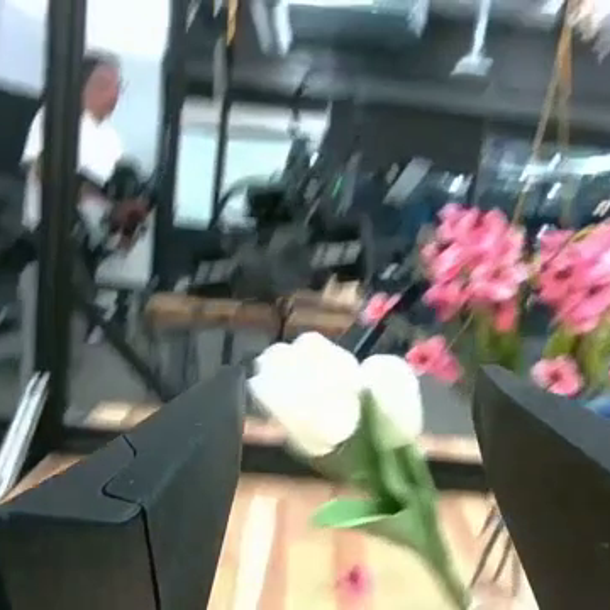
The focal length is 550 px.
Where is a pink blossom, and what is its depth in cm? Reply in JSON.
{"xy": [554, 373], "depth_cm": 38.2}
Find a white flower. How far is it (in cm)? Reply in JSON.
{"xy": [310, 380], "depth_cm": 20.8}
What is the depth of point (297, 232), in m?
0.519
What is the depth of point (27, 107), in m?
3.295
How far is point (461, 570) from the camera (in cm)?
57.1
